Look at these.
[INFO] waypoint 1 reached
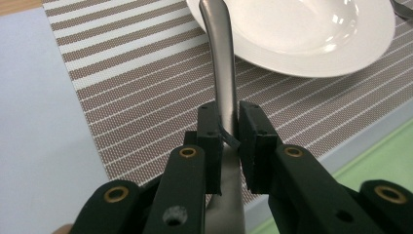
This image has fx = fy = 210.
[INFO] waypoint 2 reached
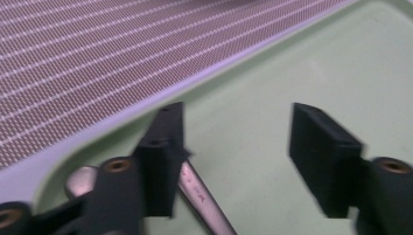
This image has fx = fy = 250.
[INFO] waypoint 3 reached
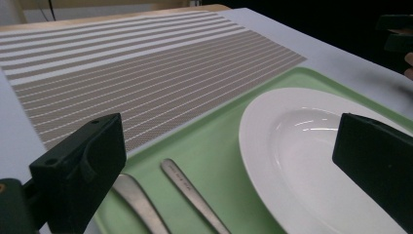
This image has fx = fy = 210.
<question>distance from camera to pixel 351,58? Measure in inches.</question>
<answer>18.9</answer>
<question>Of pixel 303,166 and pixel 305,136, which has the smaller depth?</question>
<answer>pixel 303,166</answer>
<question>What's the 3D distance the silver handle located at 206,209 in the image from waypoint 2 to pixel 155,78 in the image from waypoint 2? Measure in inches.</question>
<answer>3.4</answer>
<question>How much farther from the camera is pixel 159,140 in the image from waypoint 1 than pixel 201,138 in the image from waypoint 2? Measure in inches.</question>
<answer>1.2</answer>
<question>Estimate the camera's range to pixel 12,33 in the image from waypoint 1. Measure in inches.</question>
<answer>8.2</answer>
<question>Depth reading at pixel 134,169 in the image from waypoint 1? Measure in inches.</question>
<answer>6.5</answer>
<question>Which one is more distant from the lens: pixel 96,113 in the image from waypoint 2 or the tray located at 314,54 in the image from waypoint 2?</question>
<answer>tray located at 314,54 in the image from waypoint 2</answer>
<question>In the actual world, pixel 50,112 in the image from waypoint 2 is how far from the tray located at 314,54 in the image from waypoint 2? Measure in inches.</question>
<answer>7.5</answer>
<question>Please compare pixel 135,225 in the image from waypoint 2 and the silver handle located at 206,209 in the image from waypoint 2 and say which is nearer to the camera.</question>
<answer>pixel 135,225 in the image from waypoint 2</answer>
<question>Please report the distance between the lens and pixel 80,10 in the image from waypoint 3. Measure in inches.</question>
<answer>54.6</answer>
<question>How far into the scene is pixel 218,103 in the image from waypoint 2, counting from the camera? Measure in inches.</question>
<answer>6.3</answer>
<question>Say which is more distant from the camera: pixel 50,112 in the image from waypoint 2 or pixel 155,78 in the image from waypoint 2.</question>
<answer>pixel 155,78 in the image from waypoint 2</answer>
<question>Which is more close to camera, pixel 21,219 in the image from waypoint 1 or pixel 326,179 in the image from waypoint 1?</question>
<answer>pixel 326,179 in the image from waypoint 1</answer>
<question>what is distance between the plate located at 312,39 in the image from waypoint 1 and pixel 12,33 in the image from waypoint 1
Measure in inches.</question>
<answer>12.1</answer>
